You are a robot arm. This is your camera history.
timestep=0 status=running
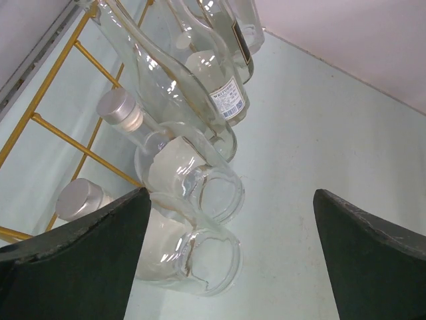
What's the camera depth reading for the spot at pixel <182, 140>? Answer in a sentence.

In camera coordinates, the spot at pixel <182, 140> has a depth of 321 millimeters.

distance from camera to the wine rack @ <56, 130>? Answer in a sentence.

The z-distance from the camera to the wine rack @ <56, 130> is 245 millimeters.

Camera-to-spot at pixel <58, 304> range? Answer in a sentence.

The camera sees the spot at pixel <58, 304> at a depth of 76 millimeters.

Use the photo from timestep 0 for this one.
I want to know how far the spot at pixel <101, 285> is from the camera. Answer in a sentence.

The spot at pixel <101, 285> has a depth from the camera of 98 millimeters.

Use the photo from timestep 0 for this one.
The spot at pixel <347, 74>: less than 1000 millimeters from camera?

Yes.

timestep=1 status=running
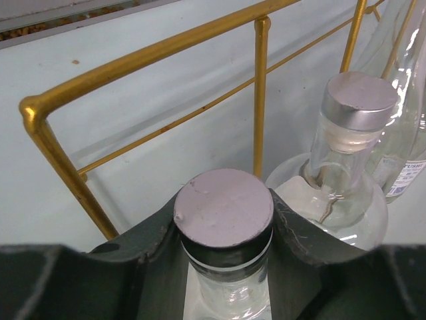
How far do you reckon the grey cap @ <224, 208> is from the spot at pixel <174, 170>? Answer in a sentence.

Taking depth into account, the grey cap @ <224, 208> and the spot at pixel <174, 170> are 205 millimeters apart.

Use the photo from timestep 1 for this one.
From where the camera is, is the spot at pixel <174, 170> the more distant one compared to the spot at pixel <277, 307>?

Yes.

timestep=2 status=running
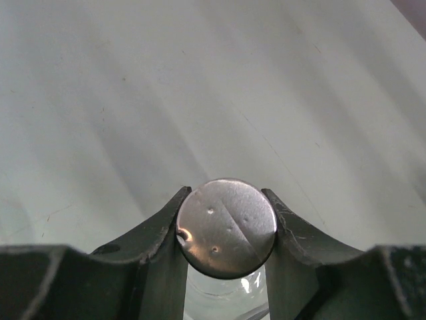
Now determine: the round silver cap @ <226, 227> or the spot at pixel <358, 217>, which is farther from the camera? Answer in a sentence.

In this photo, of the round silver cap @ <226, 227> and the spot at pixel <358, 217>, the more distant one is the spot at pixel <358, 217>.

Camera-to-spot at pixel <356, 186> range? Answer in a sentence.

From the viewpoint of this photo, the spot at pixel <356, 186> is 414 millimeters away.

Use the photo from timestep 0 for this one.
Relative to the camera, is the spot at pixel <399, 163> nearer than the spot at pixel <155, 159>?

No.

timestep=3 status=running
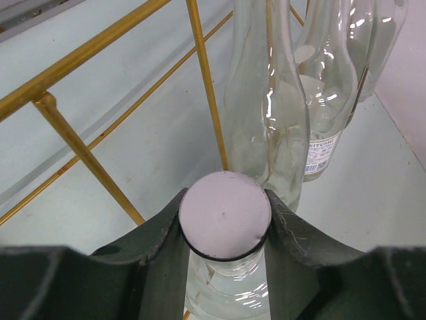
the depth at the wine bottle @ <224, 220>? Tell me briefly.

The wine bottle @ <224, 220> is at a depth of 98 millimeters.

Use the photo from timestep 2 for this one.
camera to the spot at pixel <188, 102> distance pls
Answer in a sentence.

From the lens, the spot at pixel <188, 102> is about 431 millimeters away.

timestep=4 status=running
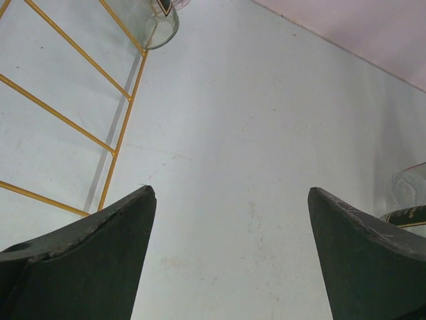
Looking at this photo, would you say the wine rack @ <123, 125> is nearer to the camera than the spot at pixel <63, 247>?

No.

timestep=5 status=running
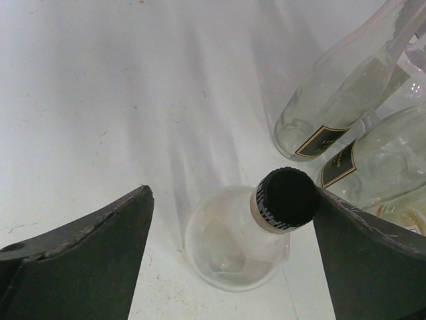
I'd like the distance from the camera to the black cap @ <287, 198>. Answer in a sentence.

The camera is separated from the black cap @ <287, 198> by 131 millimeters.

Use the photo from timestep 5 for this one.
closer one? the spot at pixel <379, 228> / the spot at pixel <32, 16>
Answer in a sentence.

For the spot at pixel <379, 228> versus the spot at pixel <32, 16>, closer to the camera is the spot at pixel <379, 228>.

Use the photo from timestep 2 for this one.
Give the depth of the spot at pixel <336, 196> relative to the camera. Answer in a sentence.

In camera coordinates, the spot at pixel <336, 196> has a depth of 404 millimeters.

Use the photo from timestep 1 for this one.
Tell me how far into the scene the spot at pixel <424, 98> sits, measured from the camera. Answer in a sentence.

The spot at pixel <424, 98> has a depth from the camera of 260 millimeters.

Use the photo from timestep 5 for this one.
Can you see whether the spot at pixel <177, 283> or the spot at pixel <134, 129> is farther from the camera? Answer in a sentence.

Ranking the spot at pixel <177, 283> and the spot at pixel <134, 129> by depth, the farther comes out as the spot at pixel <134, 129>.

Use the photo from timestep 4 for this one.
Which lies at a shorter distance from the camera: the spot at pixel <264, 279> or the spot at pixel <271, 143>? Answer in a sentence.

Of the spot at pixel <271, 143> and the spot at pixel <264, 279>, the one nearer the lens is the spot at pixel <264, 279>.

